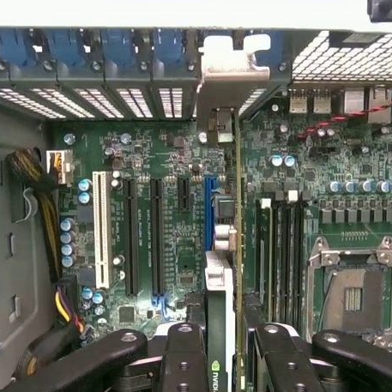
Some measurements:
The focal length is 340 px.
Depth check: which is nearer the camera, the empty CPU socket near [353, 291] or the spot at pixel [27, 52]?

spot at pixel [27, 52]

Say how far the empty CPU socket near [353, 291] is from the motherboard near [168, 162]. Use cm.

18.0

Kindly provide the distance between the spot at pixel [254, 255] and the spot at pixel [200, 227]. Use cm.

4.7

